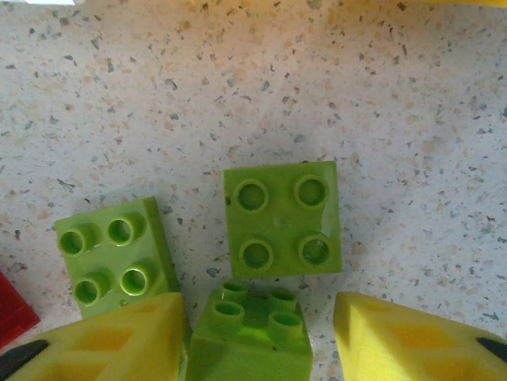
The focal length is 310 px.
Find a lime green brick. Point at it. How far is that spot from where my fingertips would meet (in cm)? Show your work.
Where the fingertips would meet: pixel (259, 309), depth ≈ 9.3 cm
Lime green brick: pixel (282, 210), depth ≈ 8.5 cm
Forward = object depth - fingertip depth = 8.5 - 9.3 = -0.8 cm
Right of the fingertips ≈ 0.6 cm
Down from the fingertips ≈ -3.0 cm
Straight-line distance = √(forward² + right² + down²) = √((-0.8)² + 0.6² + (-3.0)²) = 3.2 cm
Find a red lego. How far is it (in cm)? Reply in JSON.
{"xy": [18, 317], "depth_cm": 10.7}
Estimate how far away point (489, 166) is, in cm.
10.1
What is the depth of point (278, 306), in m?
0.095
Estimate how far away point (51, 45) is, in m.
0.104
